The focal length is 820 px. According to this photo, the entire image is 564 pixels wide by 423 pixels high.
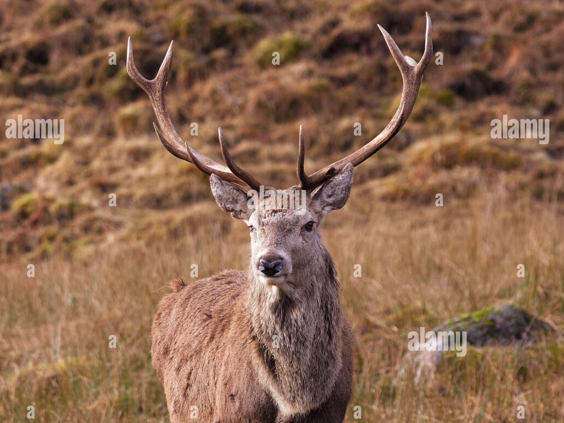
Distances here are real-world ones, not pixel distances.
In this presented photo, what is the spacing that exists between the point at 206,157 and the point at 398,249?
210 inches

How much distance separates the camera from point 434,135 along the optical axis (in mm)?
20562

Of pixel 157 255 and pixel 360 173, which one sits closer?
pixel 157 255

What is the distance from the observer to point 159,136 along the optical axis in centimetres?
515

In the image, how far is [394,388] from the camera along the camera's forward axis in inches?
291

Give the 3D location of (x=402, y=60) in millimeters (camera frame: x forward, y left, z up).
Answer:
(5367, -782, 981)

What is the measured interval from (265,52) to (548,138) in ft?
28.0

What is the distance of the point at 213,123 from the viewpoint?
71.5 feet

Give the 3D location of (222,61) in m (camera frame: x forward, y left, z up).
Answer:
(24.19, 1.75, 4.38)

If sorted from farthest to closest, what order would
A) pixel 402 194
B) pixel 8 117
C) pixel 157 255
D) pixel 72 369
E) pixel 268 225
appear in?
pixel 8 117 > pixel 402 194 > pixel 157 255 > pixel 72 369 > pixel 268 225

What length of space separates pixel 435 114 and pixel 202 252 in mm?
13123

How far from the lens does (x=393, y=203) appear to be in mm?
17459

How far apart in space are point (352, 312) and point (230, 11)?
19.0 m

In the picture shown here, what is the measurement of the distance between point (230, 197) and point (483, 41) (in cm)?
2145

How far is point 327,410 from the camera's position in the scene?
4.64m

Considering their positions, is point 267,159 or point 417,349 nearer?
point 417,349

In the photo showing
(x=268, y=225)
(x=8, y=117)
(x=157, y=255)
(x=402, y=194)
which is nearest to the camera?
(x=268, y=225)

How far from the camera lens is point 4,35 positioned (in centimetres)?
2526

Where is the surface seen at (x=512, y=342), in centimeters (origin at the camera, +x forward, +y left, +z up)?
(755, -211, -120)

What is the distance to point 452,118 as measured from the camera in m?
21.2

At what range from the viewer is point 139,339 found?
7893 mm

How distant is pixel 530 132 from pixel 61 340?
14916mm

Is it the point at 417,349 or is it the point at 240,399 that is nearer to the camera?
the point at 240,399
